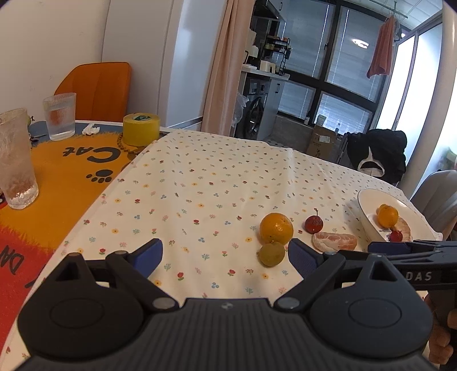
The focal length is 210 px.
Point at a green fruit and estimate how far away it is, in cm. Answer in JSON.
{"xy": [272, 254], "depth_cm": 20.8}
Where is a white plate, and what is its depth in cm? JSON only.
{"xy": [370, 199], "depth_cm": 33.9}
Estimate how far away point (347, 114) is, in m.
2.347
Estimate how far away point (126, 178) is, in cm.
28.1
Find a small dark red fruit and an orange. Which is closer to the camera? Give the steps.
Small dark red fruit: pixel (313, 226), depth: about 26.7 cm
Orange: pixel (276, 228), depth: about 22.8 cm
Compare the depths: 22.8 < 26.7
Closer: orange
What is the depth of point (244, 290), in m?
0.185
